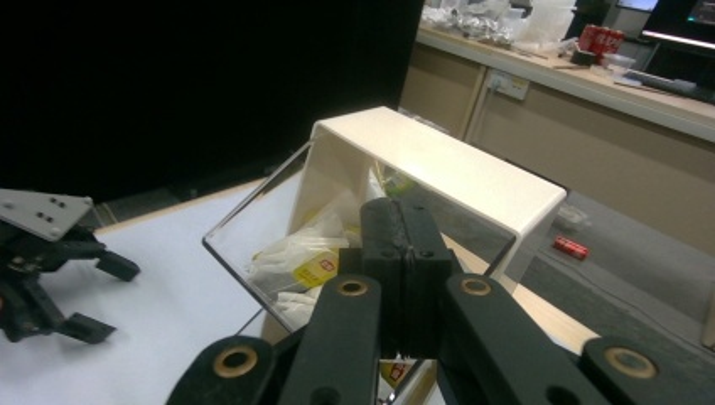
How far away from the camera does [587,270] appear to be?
5.073ft

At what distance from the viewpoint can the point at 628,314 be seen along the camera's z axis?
1368 millimetres

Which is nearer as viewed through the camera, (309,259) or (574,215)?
(309,259)

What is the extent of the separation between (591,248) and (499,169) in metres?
1.79

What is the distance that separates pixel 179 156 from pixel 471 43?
1.21 metres

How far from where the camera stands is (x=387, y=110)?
0.26 meters

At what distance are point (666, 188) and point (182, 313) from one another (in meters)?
1.50

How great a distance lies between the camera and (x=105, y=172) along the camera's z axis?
925 millimetres

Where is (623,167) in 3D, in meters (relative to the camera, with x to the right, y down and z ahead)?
(0.948, -0.122, 1.296)

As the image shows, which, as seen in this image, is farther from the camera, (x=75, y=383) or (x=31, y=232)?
(x=75, y=383)

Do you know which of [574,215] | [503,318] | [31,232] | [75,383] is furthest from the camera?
[574,215]

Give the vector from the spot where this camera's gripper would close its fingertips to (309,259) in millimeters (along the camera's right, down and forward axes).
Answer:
(-37, 27, 103)

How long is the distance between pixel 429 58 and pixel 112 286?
5.248 ft

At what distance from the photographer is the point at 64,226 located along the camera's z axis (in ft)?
1.00

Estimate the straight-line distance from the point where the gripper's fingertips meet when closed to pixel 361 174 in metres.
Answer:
0.17

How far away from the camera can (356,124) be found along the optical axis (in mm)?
232

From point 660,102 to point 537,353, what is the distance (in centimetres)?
148.8

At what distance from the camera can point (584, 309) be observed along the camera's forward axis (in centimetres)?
135.6

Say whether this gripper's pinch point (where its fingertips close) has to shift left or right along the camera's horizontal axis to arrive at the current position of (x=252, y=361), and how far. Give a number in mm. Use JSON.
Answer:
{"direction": "left", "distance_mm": 24}

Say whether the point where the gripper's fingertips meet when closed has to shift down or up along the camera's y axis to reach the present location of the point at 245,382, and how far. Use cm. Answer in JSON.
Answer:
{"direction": "down", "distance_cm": 1.8}

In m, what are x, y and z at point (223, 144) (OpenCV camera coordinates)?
(-0.396, -0.172, 1.086)

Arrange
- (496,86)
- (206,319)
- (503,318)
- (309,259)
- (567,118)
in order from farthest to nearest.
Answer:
(496,86) → (567,118) → (206,319) → (309,259) → (503,318)

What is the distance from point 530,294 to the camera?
0.50 meters

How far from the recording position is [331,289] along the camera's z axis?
0.07m

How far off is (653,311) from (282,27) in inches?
65.90

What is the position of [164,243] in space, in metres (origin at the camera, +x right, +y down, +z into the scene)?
(-0.245, 0.053, 0.465)

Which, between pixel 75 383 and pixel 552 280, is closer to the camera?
pixel 75 383
